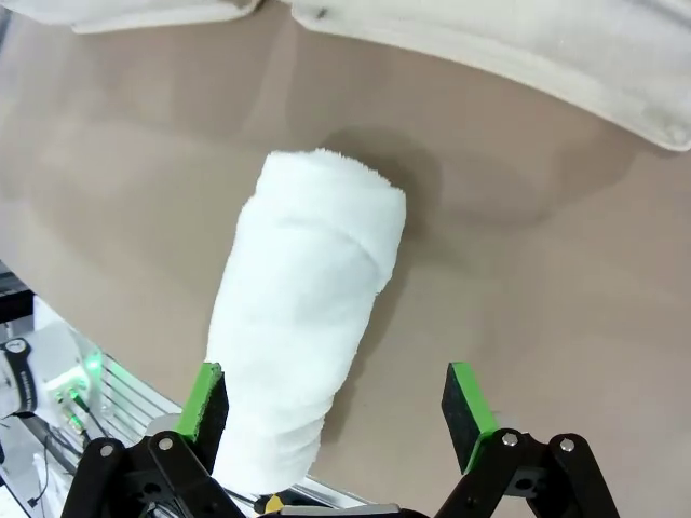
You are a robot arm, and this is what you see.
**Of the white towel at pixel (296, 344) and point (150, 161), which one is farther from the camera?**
point (150, 161)

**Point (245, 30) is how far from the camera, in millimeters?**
241 mm

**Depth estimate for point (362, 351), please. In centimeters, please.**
24.9 cm

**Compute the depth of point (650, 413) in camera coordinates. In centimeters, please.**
19.2 cm

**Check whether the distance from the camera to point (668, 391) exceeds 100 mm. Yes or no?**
yes

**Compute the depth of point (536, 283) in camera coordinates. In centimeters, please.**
20.8 cm

